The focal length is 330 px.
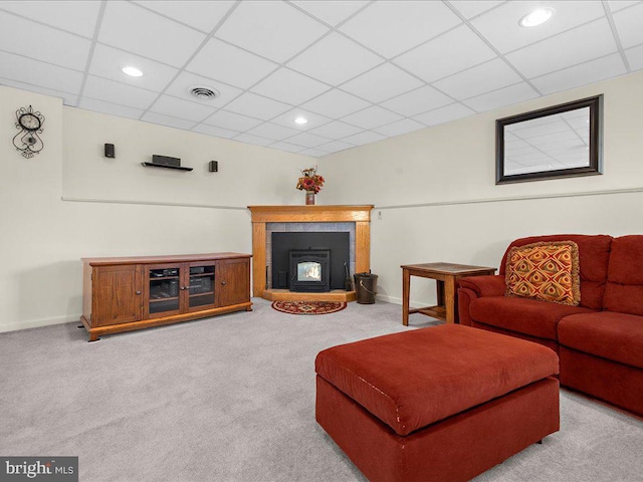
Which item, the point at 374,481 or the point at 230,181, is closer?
the point at 374,481

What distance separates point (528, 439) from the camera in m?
1.49

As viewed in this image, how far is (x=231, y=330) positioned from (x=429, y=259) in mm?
2651

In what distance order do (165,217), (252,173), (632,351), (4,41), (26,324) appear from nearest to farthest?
(632,351), (4,41), (26,324), (165,217), (252,173)

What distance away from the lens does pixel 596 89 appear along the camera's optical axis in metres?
3.00

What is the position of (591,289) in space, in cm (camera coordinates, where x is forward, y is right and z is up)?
(252, 208, -38)

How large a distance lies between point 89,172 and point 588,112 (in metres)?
5.29

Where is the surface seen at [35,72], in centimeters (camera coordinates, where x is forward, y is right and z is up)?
(294, -257, 152)

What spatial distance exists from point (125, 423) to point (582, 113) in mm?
4352

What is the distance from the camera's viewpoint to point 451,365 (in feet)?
4.54

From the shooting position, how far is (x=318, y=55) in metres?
2.64

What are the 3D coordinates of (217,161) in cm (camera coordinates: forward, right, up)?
(489, -156, 120)

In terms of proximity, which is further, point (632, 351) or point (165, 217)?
point (165, 217)

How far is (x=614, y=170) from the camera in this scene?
114 inches

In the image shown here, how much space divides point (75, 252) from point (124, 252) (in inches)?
18.9

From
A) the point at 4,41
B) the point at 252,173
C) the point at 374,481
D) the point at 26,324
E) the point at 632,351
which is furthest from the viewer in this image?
the point at 252,173

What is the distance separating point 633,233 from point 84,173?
5563mm

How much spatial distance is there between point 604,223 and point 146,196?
501 cm

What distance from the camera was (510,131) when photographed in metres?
3.57

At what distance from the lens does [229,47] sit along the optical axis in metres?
2.53

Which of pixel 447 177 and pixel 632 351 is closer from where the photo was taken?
pixel 632 351

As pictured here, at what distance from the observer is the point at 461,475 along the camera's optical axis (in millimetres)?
1272

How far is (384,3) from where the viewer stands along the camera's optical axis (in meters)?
2.04
